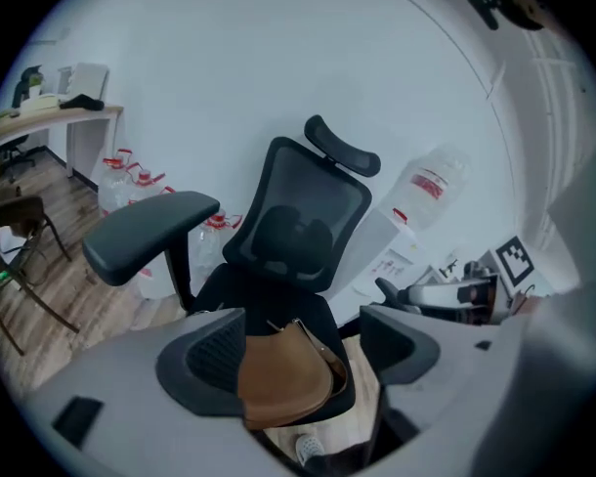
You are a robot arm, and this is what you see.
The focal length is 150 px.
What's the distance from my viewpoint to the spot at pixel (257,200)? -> Its depth is about 53.0 centimeters.
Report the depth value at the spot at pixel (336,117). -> Close to 53.2 centimeters.
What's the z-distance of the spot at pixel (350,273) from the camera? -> The camera is 78.5 centimeters from the spot at pixel (350,273).
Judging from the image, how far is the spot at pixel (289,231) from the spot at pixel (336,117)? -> Somewhere around 55.4 centimeters.
